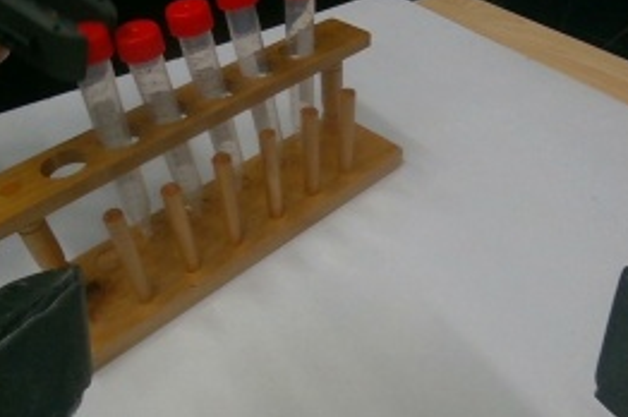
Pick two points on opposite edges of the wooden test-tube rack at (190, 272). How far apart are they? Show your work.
Real size ≈ 21.1 cm
Edges: (51, 267), (342, 73)
Size in the image = √((342 - 51)² + (267 - 73)²) = 350 px
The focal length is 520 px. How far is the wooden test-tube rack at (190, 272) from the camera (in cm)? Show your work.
Distance = focal length × real size / size in the image = 520 × 21.1 / 350 = 31.3 cm
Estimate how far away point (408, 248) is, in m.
0.309
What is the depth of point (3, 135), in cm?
42.3
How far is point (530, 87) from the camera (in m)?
0.418
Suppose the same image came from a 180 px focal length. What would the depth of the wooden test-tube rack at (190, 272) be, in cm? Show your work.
Distance = focal length × real size / size in the image = 180 × 21.1 / 350 = 10.9 cm
